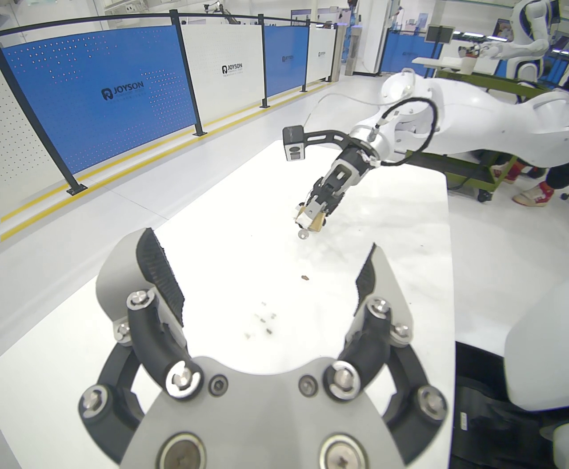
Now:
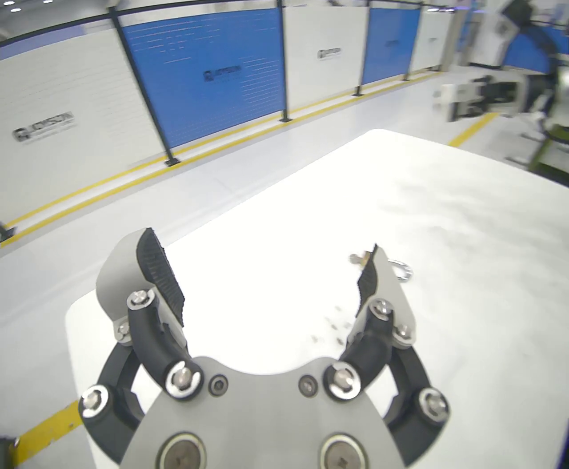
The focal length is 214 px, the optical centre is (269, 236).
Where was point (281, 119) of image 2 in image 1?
[194, 133]
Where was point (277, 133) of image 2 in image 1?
[193, 147]
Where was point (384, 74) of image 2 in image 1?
[285, 86]
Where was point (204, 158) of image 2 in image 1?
[116, 181]
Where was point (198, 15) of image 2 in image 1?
[90, 32]
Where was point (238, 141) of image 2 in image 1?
[152, 158]
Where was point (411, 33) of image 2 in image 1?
[303, 49]
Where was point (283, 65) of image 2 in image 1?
[188, 80]
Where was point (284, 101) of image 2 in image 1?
[195, 115]
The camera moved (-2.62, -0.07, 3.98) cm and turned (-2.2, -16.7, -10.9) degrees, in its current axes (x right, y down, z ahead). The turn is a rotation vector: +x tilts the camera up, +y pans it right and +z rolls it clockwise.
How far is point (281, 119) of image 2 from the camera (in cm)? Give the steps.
Match in image 1: (194, 133)
Lens distortion: small
With the camera's turn undone = (194, 133) rotated by (2.2, 16.7, 10.9) degrees = (279, 121)
Shift in x = 279 - 281 = -2 px, too small to triangulate
Depth by eye ~ 255.8 cm
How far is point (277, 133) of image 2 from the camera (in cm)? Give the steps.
Match in image 1: (193, 147)
Lens distortion: small
With the camera's turn undone = (193, 147) rotated by (2.2, 16.7, 10.9) degrees = (275, 135)
Shift in x = 275 - 277 = -2 px, too small to triangulate
Depth by eye ~ 233.9 cm
